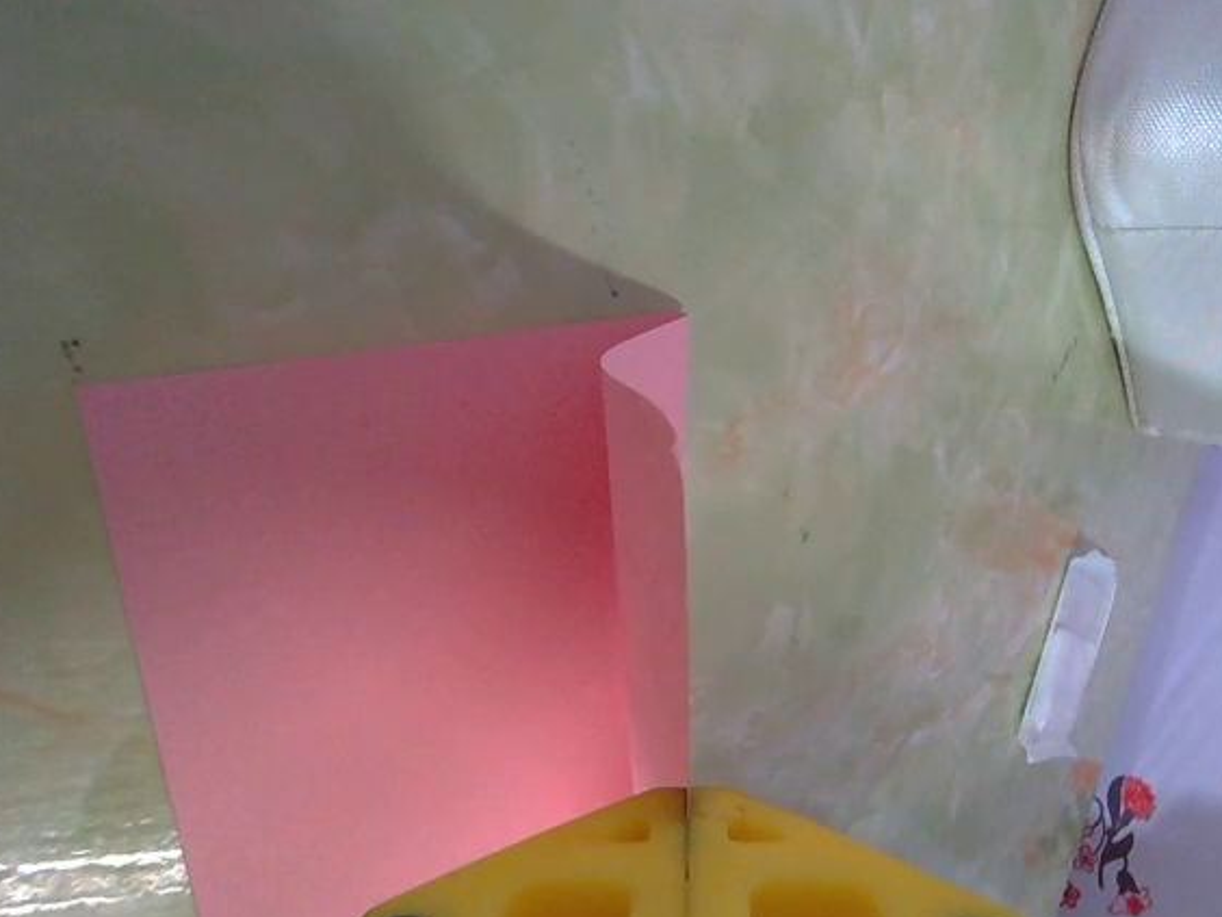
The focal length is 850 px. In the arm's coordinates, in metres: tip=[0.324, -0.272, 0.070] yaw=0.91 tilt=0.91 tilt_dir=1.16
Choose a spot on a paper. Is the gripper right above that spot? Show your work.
Paper: pixel (375, 623)
Where the gripper would land: (413, 640)
Error right in the image ≈ -0.005 m
Error up in the image ≈ 0.005 m
Image right, in the arm's axes = (cos(yaw), sin(yaw)) = (cos(0.91), sin(0.91)) = (0.614, 0.790)
Image up, in the arm's axes = (-sin(yaw), cos(yaw)) = (-0.790, 0.614)
Move = error right * image right + error up * image up = -0.005 * (0.614, 0.790) + 0.005 * (-0.790, 0.614) = (-0.007, -0.001) m
Target = tip + move = (0.324, -0.272) + (-0.007, -0.001) = (0.317, -0.273) m
Length of the move = sqrt((-0.007)^2 + (-0.001)^2) = 0.007 m
Lined up (within 0.02 m)? 0.007 < 0.02, so yes
